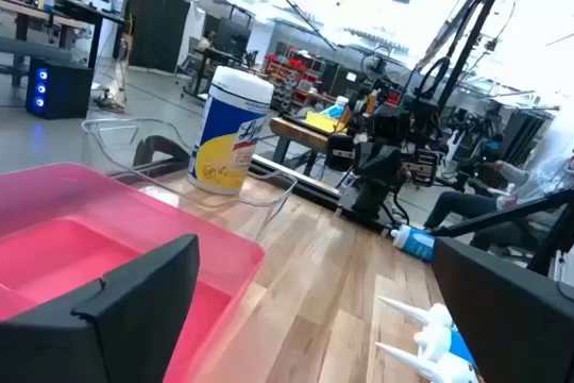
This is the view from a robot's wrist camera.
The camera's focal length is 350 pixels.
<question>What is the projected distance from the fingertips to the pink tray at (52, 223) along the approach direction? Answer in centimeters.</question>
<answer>25.7 centimeters from the fingertips.</answer>
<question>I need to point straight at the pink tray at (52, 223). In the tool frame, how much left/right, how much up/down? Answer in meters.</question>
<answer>It's 0.286 meters left and 0.110 meters down.</answer>
